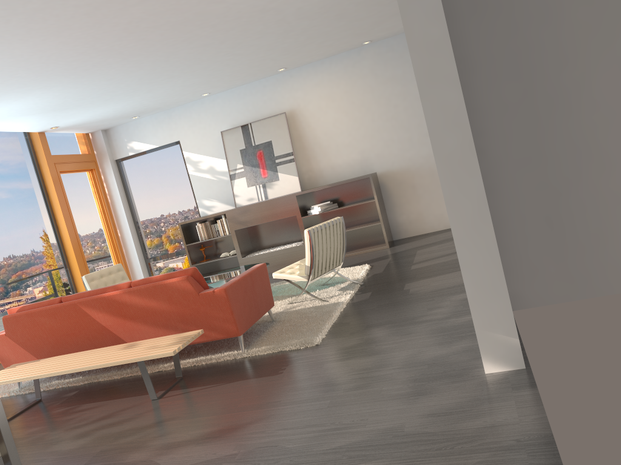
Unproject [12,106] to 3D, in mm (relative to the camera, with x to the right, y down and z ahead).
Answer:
(-3764, -1530, 6791)

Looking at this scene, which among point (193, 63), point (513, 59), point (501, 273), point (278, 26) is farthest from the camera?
point (193, 63)

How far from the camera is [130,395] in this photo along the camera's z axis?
14.3ft

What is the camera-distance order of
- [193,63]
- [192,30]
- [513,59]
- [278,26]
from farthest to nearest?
[193,63] → [278,26] → [192,30] → [513,59]

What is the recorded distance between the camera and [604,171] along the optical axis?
3.69 metres

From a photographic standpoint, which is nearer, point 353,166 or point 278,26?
point 278,26

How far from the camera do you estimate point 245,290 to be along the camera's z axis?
478cm

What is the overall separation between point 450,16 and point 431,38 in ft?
3.59

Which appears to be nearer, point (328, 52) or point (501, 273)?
point (501, 273)

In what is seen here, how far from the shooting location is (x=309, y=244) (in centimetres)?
558

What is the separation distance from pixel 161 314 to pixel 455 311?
247 cm

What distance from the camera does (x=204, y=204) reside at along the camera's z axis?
966 cm

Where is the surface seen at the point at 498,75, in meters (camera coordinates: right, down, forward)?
(1.32, -1.07, 3.77)

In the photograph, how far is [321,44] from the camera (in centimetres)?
772

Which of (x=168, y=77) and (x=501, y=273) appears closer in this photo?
(x=501, y=273)

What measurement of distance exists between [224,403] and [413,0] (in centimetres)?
277

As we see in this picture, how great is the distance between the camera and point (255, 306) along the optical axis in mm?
4948

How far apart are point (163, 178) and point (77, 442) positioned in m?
6.77

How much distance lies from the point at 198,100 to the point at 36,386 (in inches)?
229

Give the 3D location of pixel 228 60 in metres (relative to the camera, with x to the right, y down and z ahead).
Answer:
(-1.11, -2.26, 7.28)

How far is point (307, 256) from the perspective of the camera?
5.63m

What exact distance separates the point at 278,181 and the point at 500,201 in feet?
17.6

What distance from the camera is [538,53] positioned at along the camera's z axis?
12.1 feet
